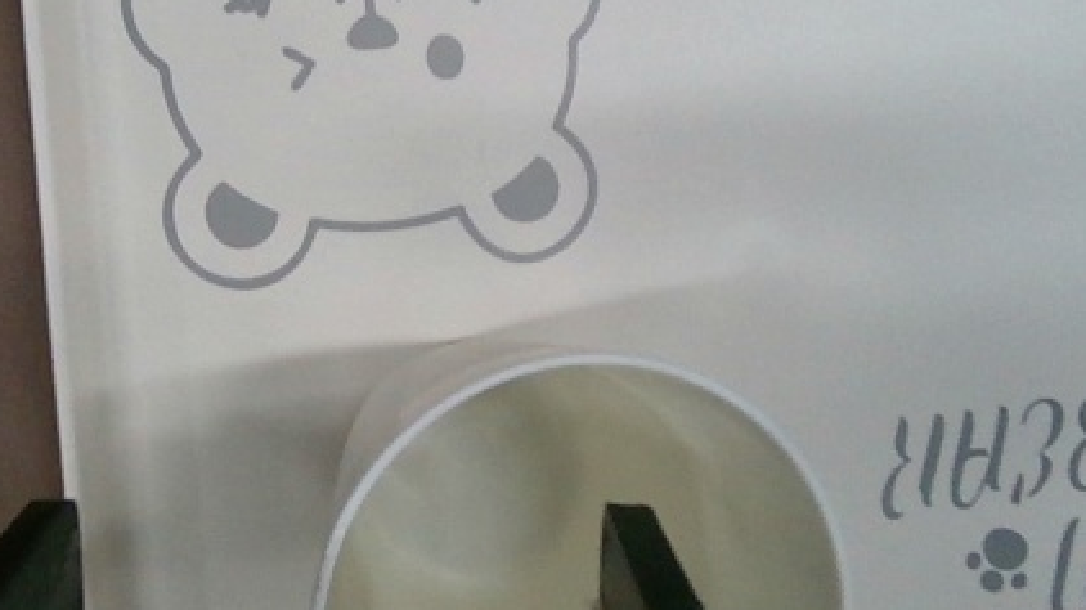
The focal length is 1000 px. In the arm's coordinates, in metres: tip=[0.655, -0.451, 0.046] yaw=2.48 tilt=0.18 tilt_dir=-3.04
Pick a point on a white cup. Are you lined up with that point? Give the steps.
White cup: pixel (575, 595)
Where the gripper would land: (339, 568)
Error right in the picture ≈ 0.048 m
Error up in the picture ≈ -0.018 m
Picture right, in the arm's axes = (cos(yaw), sin(yaw)) = (cos(2.48), sin(2.48)) = (-0.789, 0.614)
Picture up, in the arm's axes = (-sin(yaw), cos(yaw)) = (-0.614, -0.789)
Move = error right × picture right + error up × picture up = 0.048 × (-0.789, 0.614) + (-0.018) × (-0.614, -0.789) = (-0.027, 0.044) m
New position = tip + move = (0.655, -0.451) + (-0.027, 0.044) = (0.628, -0.407) m
Distance to move = √((-0.027)² + 0.044²) = 0.052 m
Lined up (within 0.02 m)? 0.052 ≥ 0.02, so no
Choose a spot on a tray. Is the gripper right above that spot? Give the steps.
Tray: pixel (858, 27)
Where the gripper would land: (339, 568)
Error right in the picture ≈ 0.124 m
Error up in the picture ≈ 0.099 m
Picture right, in the arm's axes = (cos(yaw), sin(yaw)) = (cos(2.48), sin(2.48)) = (-0.789, 0.614)
Picture up, in the arm's axes = (-sin(yaw), cos(yaw)) = (-0.614, -0.789)
Move = error right × picture right + error up × picture up = 0.124 × (-0.789, 0.614) + 0.099 × (-0.614, -0.789) = (-0.159, -0.002) m
New position = tip + move = (0.655, -0.451) + (-0.159, -0.002) = (0.496, -0.453) m
Distance to move = √((-0.159)² + (-0.002)²) = 0.159 m
Lined up (within 0.02 m)? 0.159 ≥ 0.02, so no
